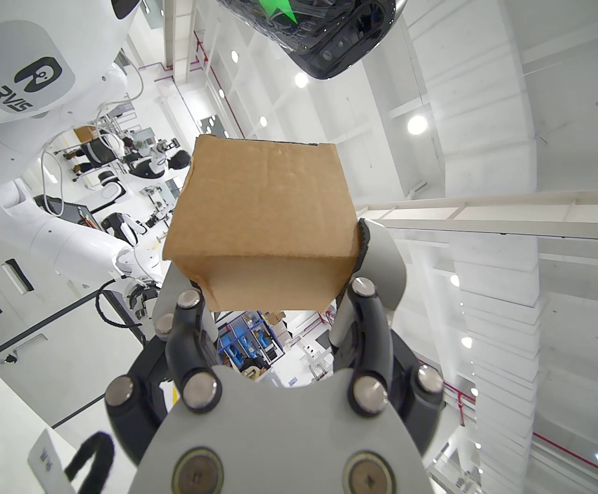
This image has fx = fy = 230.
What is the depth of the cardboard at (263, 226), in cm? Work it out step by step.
True span ≈ 7.8 cm
Edge pixels: (172, 220), (358, 233)
Span in pixels = sqrt((358 - 172)^2 + (233 - 220)^2) = 186 px
Distance from the camera = focal length * true span / span in pixels = 230 * 7.8 / 186 = 9.6 cm
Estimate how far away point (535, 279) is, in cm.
268.3
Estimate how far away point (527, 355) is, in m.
3.14
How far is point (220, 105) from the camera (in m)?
6.58
